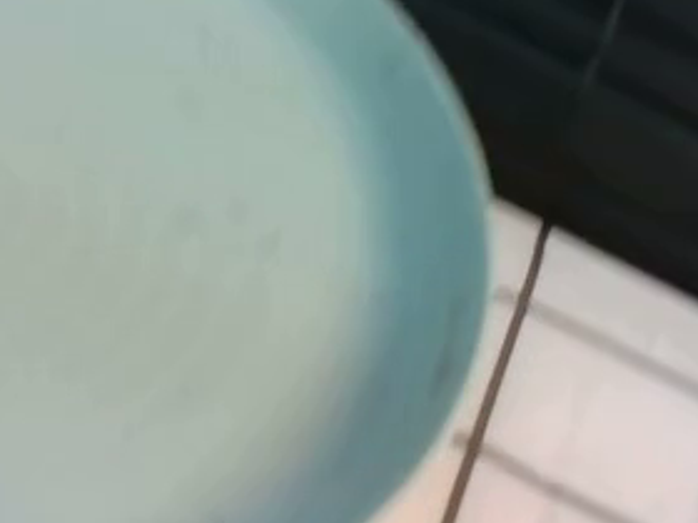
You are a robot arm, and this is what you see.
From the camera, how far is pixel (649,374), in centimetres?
About 31.0cm.
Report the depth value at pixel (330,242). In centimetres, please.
Close to 27.0cm.
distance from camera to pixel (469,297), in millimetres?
That's 250mm.
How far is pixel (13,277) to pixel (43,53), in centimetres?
5.1cm
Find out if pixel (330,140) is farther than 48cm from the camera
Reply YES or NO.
NO
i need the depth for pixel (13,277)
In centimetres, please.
It's 24.6cm away.
